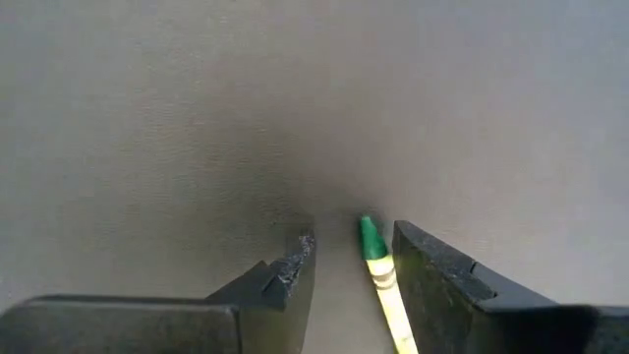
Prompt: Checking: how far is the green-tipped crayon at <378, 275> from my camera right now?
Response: 11.1 centimetres

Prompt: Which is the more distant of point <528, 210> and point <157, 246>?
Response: point <528, 210>

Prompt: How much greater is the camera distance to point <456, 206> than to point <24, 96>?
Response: 3.7 centimetres

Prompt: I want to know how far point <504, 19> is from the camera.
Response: 11.5 centimetres

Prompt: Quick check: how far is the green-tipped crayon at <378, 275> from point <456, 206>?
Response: 4.1 centimetres

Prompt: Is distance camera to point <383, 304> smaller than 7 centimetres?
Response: no

